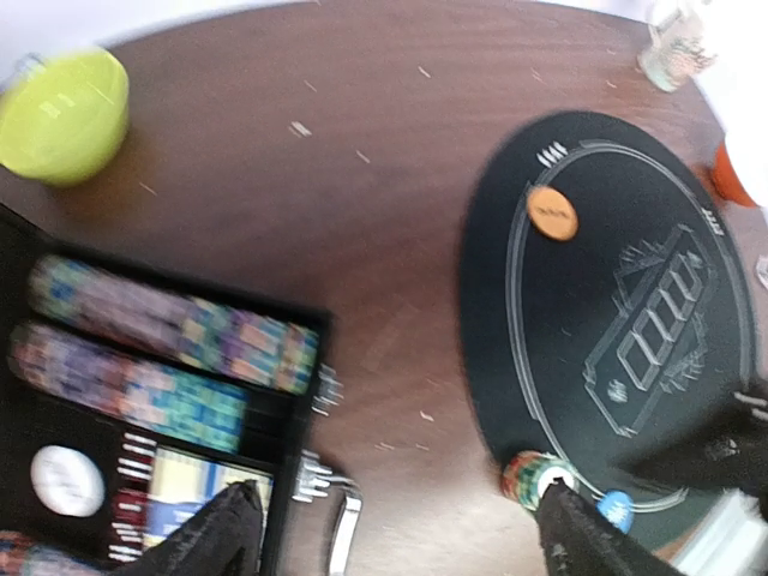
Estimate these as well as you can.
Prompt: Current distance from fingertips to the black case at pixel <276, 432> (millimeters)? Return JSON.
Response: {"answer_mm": 159}

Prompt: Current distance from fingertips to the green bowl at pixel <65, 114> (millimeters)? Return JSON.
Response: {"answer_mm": 365}

